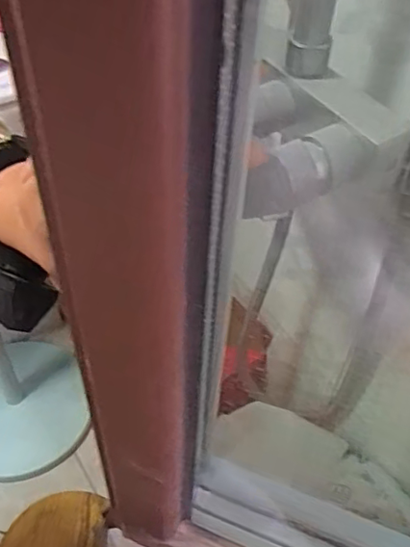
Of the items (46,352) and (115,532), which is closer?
(115,532)

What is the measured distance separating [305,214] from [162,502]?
1.173 ft

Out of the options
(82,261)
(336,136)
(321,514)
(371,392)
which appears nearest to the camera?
(82,261)

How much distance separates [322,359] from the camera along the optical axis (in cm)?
69.8

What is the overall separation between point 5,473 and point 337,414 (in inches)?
39.08

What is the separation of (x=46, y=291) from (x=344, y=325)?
37.6 cm

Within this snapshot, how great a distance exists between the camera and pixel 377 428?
0.653 metres

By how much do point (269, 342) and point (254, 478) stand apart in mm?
411

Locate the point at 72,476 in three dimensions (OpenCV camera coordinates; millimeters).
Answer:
(-326, 500, 1448)

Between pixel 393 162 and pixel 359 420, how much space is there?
37.4 centimetres

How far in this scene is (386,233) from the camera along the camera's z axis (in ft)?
1.653

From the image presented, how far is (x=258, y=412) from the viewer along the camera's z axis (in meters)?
0.683

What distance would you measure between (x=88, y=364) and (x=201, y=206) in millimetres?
97

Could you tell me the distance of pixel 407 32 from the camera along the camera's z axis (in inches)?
16.60

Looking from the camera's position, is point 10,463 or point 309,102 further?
point 10,463

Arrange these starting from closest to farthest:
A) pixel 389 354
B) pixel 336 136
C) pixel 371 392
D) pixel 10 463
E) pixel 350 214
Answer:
pixel 336 136 < pixel 350 214 < pixel 389 354 < pixel 371 392 < pixel 10 463

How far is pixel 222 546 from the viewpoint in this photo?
1.158ft

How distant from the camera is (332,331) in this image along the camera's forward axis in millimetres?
657

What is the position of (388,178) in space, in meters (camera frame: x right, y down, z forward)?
(0.131, -0.067, 0.415)

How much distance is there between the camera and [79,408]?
1.460 m

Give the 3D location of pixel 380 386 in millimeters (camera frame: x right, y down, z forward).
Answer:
(188, 121, 622)

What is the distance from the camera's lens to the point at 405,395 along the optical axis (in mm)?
588

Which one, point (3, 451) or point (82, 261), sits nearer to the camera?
point (82, 261)
